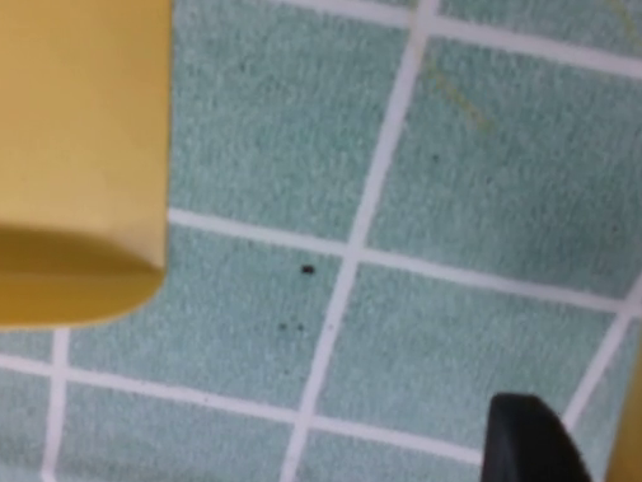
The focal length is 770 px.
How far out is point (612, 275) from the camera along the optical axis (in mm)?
130

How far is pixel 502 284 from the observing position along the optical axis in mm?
132

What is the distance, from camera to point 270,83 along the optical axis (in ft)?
0.38

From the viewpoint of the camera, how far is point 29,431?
15.5 cm

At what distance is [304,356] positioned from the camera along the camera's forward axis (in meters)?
0.14

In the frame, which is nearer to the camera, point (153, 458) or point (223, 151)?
point (223, 151)

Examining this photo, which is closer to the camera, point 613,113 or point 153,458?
point 613,113

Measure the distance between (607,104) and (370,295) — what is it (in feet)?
0.16

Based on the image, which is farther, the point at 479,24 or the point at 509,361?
the point at 509,361

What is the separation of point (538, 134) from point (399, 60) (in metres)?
0.02

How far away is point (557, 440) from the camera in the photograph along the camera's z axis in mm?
99

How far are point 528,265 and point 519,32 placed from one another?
0.04 m

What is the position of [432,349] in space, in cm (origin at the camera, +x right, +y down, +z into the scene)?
(2.0, 2.0, 14.0)

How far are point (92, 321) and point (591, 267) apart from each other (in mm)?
84

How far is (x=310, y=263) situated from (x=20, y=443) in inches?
2.95

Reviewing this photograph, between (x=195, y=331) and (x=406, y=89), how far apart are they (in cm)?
5.8

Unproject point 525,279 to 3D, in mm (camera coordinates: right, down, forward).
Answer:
(34, 6, 131)

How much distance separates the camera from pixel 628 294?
0.433 feet

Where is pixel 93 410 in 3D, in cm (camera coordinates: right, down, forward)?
(-4.5, 3.3, 15.1)

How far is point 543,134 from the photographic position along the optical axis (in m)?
0.12

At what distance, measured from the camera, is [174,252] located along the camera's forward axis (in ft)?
0.43
